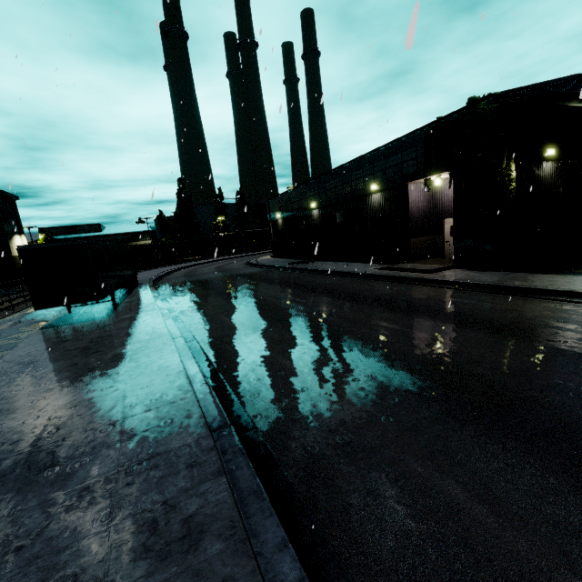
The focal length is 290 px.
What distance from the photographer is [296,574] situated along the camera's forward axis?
97.1 inches

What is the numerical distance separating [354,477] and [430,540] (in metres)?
1.01

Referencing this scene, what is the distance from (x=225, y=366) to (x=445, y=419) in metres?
5.08

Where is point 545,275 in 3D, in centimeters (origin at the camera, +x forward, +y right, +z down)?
(1196, 1045, -62)

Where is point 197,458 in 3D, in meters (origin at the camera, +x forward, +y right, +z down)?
(3.98, -1.27, 2.29)

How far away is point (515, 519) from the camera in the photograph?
297cm

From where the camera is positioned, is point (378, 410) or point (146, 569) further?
point (378, 410)

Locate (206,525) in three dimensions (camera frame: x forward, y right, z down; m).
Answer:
(3.02, -0.87, 2.43)

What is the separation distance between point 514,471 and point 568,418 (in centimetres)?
160

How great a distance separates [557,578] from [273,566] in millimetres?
2418

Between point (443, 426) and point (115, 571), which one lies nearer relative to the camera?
point (115, 571)

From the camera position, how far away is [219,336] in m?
9.94

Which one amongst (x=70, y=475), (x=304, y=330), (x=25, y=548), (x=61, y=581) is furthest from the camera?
(x=304, y=330)

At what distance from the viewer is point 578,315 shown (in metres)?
8.12

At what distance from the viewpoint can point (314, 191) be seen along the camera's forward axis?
28703 millimetres

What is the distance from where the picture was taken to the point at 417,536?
2928 millimetres

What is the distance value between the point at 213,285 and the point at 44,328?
36.6 ft

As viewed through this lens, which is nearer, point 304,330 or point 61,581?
point 61,581

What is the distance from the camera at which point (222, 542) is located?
2826mm

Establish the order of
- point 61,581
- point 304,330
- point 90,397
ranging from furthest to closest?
point 304,330
point 90,397
point 61,581

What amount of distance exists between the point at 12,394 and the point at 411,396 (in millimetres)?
8748

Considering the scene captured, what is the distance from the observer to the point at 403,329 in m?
8.59

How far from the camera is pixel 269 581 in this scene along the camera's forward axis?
2.44 metres
